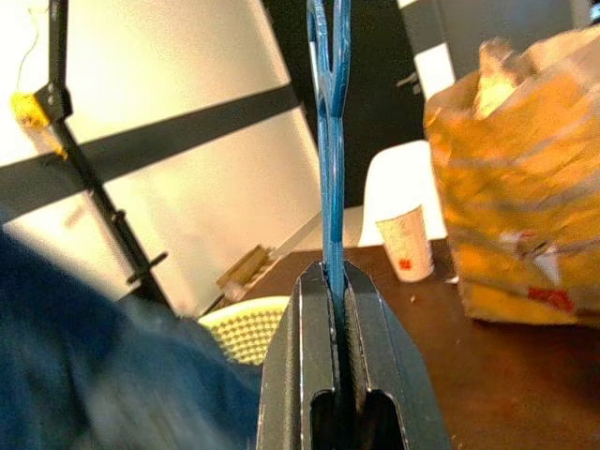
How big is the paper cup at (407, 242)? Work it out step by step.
Real span ≈ 10.9 cm
Opposite edges: (398, 215), (421, 279)
Apparent span = √((421 − 398)² + (279 − 215)²) = 68 px
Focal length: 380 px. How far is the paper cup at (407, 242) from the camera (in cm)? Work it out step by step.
Distance = focal length × real span / apparent span = 380 × 10.9 / 68 = 60.9 cm
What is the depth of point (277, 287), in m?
0.764
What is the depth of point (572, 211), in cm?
30.4
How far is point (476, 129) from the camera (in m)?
0.323
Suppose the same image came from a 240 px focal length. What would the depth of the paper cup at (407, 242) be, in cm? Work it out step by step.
Distance = focal length × real span / apparent span = 240 × 10.9 / 68 = 38.5 cm
